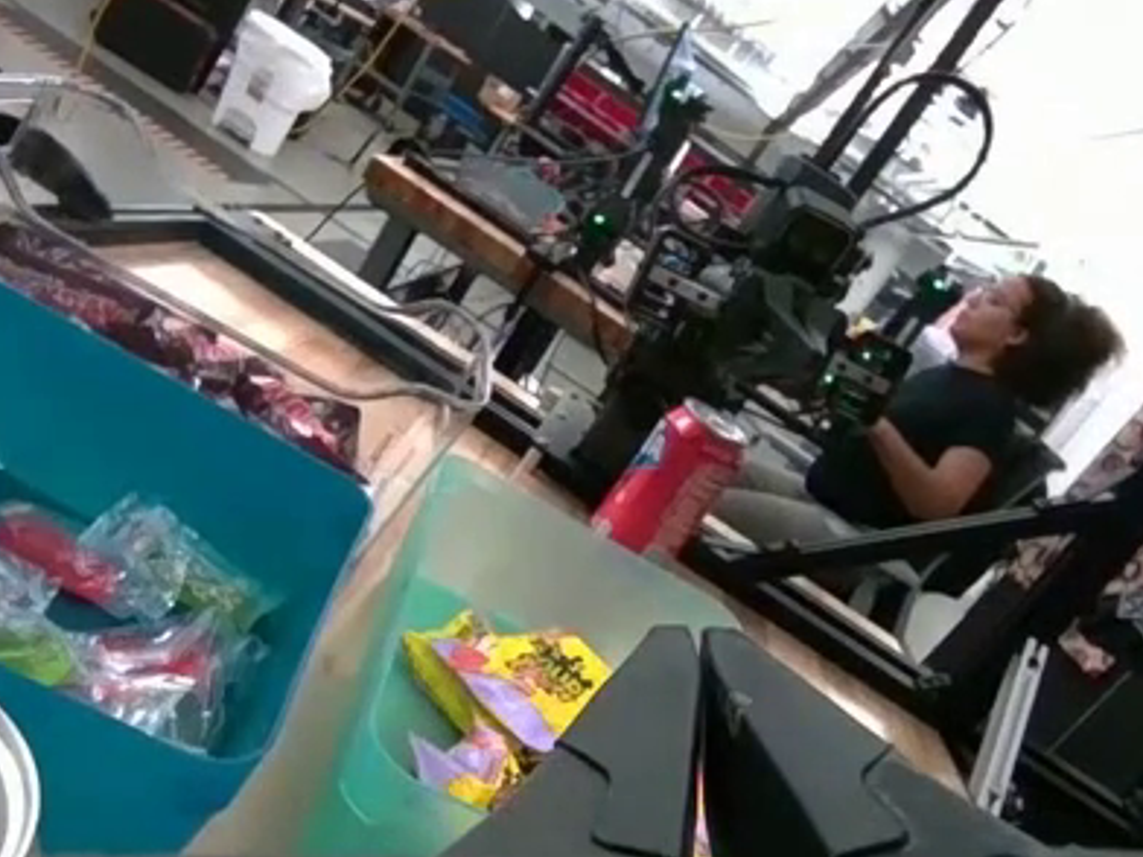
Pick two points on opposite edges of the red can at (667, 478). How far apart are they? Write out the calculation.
Real span ≈ 6.3 cm
Edge pixels: (637, 456), (710, 509)
Span in the image = √((710 - 637)² + (509 - 456)²) = 90 px
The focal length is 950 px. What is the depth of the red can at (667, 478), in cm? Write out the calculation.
Distance = focal length · real span / span in the image = 950 · 6.3 / 90 = 66.5 cm
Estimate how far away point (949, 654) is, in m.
0.814
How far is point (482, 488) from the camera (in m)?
0.490
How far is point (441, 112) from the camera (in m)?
5.080
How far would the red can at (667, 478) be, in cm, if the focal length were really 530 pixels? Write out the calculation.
Distance = focal length · real span / span in the image = 530 · 6.3 / 90 = 37.1 cm
